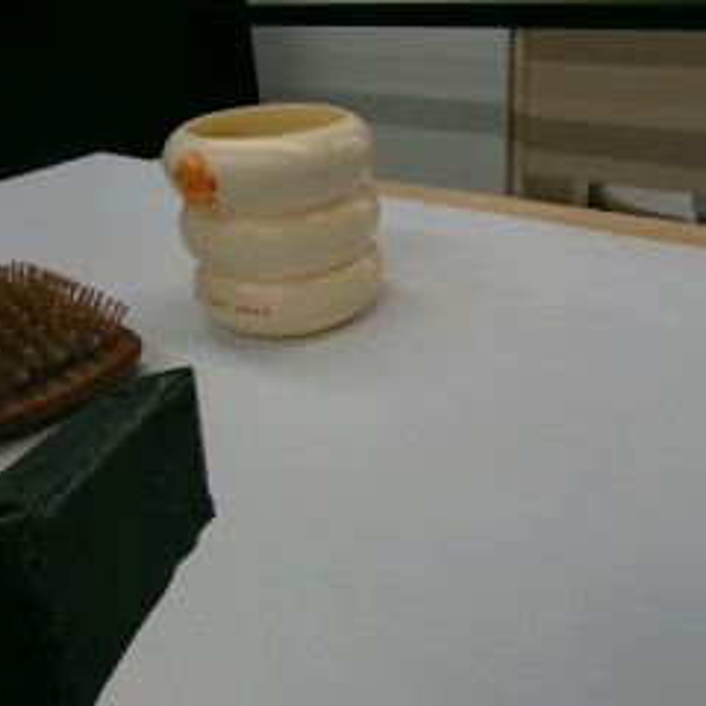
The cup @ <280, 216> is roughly 0.097 metres across.
